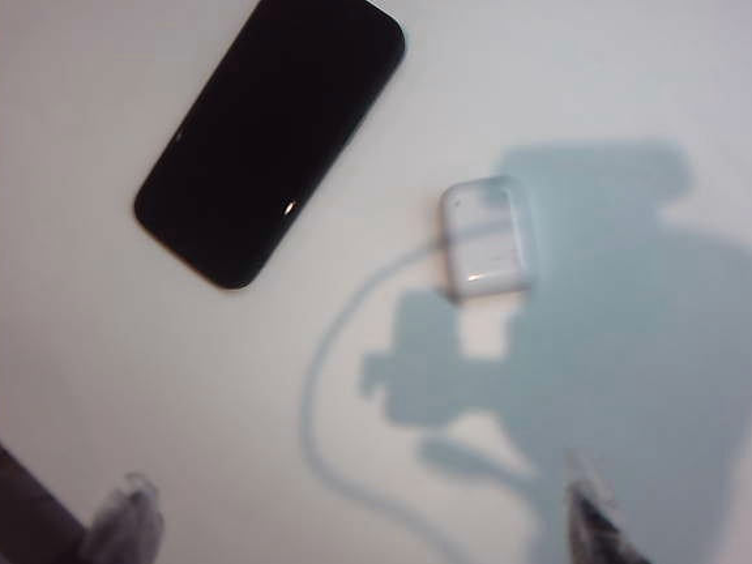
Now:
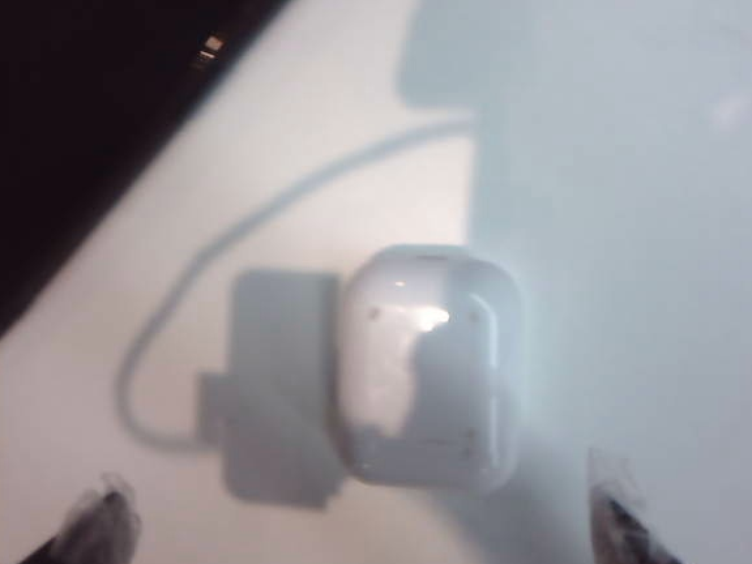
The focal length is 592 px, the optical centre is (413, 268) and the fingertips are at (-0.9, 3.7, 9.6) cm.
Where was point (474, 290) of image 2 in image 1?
[502, 184]
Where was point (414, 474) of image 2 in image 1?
[491, 282]
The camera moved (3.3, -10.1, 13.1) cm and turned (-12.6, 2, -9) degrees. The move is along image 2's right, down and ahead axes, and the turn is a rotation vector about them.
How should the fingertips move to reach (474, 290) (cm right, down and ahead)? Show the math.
Match in image 1: (502, 184)
Lens distortion: small
Without the rotation = (502, 184) rotated by (12.6, -2, 9) degrees = (508, 61)
Disparity in y = 61 − 290 = -229 px
Pixels from centre = 61 − 268 = -207 px
Depth = (focal length × move down − pixels from centre × move ahead) / disparity = (592 × (-10.1) − (-207) × 13.1) / (-229) = (-5979.2 − (-2711.7)) / (-229) = -3267.5 / (-229) = 14.3 cm
Right of the camera = (x − centre x) × depth / focal length = (474 − 413) × 14.3 / 592 = 1.5 cm
Down from the camera = (y − centre y) × depth / focal length = (290 − 268) × 14.3 / 592 = 0.5 cm
Offset = (right, down, depth) − fingertips = (1.5, 0.5, 14.3) − (-0.9, 3.7, 9.6) = (2.4, -3.2, 4.7) cm
Between the fingers? no
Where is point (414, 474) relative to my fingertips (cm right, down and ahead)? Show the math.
Match in image 1: (491, 282)
Lens distortion: small
Without the rotation = (491, 282) rotated by (12.6, -2, 9) degrees = (478, 162)
Disparity in y = 162 − 474 = -312 px
Pixels from centre = 162 − 268 = -106 px
Depth = (focal length × move down − pixels from centre × move ahead) / disparity = (592 × (-10.1) − (-106) × 13.1) / (-312) = (-5979.2 − (-1388.6)) / (-312) = -4590.6 / (-312) = 14.7 cm
Right of the camera = (x − centre x) × depth / focal length = (414 − 413) × 14.7 / 592 = 0.0 cm
Down from the camera = (y − centre y) × depth / focal length = (474 − 268) × 14.7 / 592 = 5.1 cm
Offset = (right, down, depth) − fingertips = (0.0, 5.1, 14.7) − (-0.9, 3.7, 9.6) = (0.9, 1.4, 5.1) cm
Between the fingers? no
